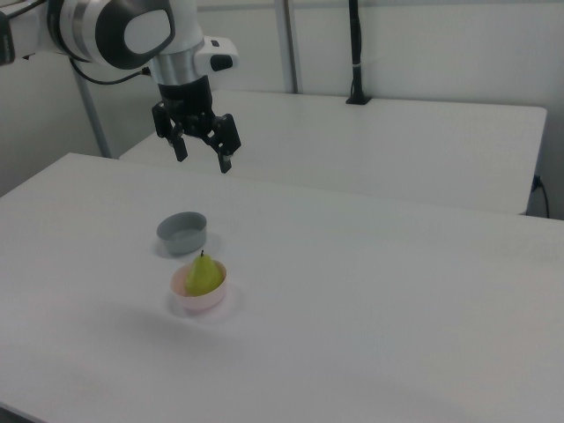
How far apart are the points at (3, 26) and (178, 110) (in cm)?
24.9
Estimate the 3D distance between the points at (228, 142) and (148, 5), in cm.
23.9
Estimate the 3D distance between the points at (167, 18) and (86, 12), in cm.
9.7
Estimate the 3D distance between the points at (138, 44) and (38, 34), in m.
0.139
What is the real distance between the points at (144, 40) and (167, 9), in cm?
5.6
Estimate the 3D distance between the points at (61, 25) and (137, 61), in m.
0.104
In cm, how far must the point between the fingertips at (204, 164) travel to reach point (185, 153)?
4.5
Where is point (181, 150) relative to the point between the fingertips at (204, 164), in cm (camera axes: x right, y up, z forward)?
-4.1, 2.5, 0.6
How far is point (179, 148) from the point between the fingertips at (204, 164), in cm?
5.1
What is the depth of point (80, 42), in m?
0.660
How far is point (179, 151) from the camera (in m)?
0.910
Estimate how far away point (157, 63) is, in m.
0.749
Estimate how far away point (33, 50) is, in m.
0.685
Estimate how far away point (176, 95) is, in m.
0.783
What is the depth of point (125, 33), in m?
0.641
